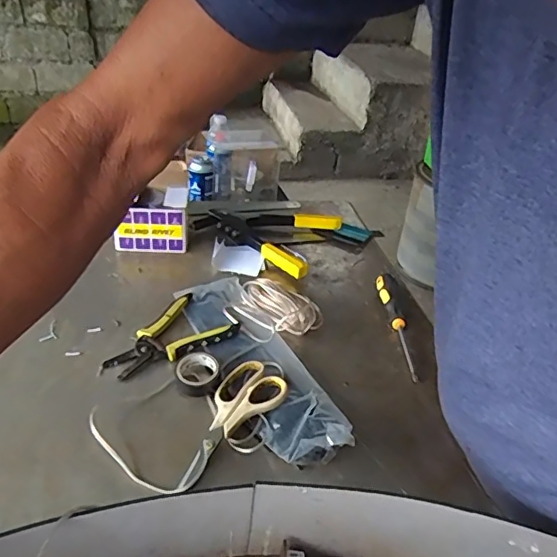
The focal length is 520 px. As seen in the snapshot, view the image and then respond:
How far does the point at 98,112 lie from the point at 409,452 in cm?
45.6

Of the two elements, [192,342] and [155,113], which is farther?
[192,342]

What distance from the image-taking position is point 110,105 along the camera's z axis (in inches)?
11.62

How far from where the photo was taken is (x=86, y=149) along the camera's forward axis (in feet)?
0.984

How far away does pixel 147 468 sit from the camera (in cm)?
50.3

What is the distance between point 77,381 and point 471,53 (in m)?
0.531

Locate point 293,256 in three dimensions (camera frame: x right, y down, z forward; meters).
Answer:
(0.024, -0.035, 0.811)

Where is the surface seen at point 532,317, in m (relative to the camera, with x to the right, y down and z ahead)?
(0.127, 0.020, 0.259)

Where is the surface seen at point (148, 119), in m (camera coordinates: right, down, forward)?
(-0.075, -0.092, 0.299)

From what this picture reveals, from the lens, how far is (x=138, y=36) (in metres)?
0.285

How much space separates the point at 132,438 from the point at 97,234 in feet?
0.937

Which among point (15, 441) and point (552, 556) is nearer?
point (552, 556)

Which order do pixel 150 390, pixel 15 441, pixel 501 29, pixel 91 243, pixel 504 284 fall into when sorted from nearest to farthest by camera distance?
1. pixel 501 29
2. pixel 504 284
3. pixel 91 243
4. pixel 15 441
5. pixel 150 390

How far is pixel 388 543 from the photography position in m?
0.358

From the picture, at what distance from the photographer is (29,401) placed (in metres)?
0.567

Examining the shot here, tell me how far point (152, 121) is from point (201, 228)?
1.999 ft

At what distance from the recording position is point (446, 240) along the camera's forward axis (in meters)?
0.341

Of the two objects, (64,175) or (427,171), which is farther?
(427,171)

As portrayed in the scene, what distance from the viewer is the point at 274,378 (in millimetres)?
582

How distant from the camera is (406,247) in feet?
7.051

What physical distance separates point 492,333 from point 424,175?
198.8 centimetres

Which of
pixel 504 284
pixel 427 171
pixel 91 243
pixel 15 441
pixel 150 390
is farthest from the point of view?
pixel 427 171

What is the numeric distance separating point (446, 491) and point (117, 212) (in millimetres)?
418
